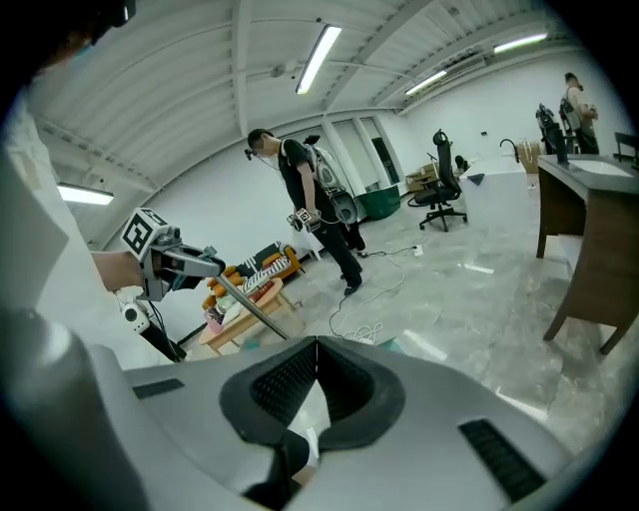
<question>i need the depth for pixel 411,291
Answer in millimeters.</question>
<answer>approximately 1095 mm</answer>
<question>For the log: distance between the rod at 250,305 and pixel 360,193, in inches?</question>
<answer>approximately 143.8 in</answer>
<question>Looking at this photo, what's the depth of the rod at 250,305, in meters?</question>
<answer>approximately 0.273 m</answer>
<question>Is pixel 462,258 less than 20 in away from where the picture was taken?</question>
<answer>no</answer>
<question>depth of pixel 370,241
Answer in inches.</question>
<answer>approximately 92.7 in</answer>
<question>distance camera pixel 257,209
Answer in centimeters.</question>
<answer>approximately 253.8 cm</answer>
